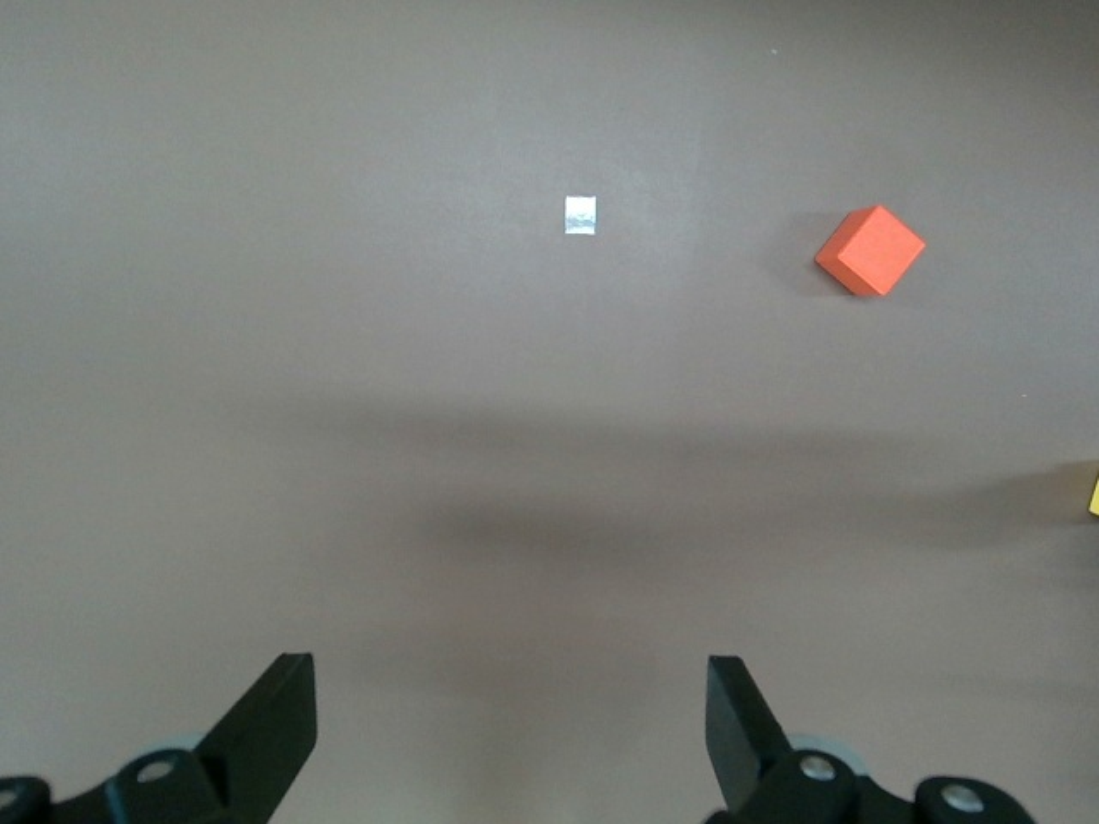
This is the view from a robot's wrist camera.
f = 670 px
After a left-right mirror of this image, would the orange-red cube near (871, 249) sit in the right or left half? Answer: Left.
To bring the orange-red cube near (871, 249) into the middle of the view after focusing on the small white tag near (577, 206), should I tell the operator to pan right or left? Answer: Right.
